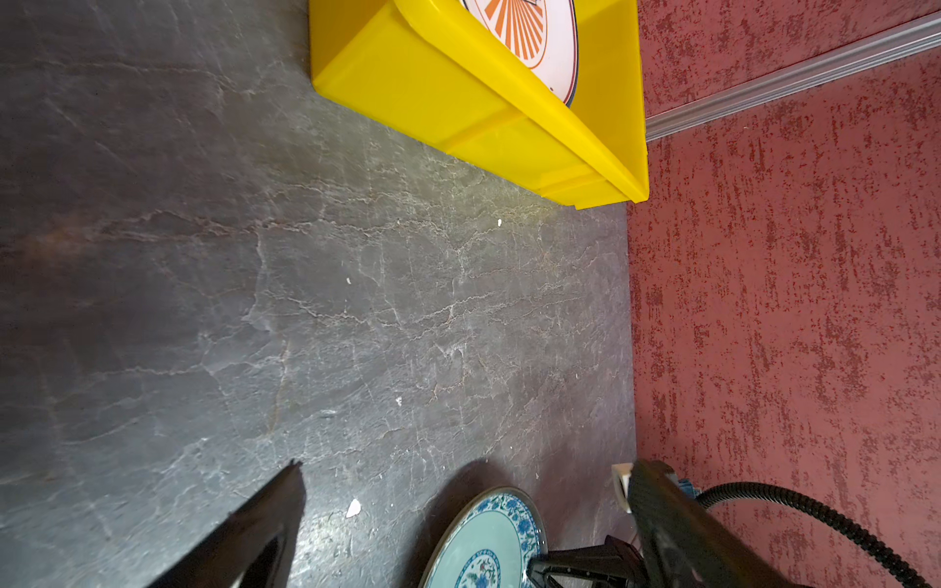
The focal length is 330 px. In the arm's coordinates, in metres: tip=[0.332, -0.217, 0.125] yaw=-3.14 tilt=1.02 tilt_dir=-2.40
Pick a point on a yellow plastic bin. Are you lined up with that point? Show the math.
Yellow plastic bin: at (407, 60)
Spot straight below the gripper: (293, 420)
Gap right in the image ≈ 0.009 m
Gap up in the image ≈ 0.159 m
Image right, in the arm's axes = (cos(yaw), sin(yaw)) = (cos(-3.14), sin(-3.14)) = (-1.000, -0.002)
Image up, in the arm's axes = (-sin(yaw), cos(yaw)) = (0.002, -1.000)
Move = gap right × image right + gap up × image up = 0.009 × (-1.000, -0.002) + 0.159 × (0.002, -1.000) = (-0.009, -0.159) m
Goal = tip + move = (0.332, -0.217) + (-0.009, -0.159) = (0.323, -0.376) m
Length of the move = √((-0.009)² + (-0.159)²) = 0.159 m
Lined up (within 0.02 m)? 0.159 ≥ 0.02, so no
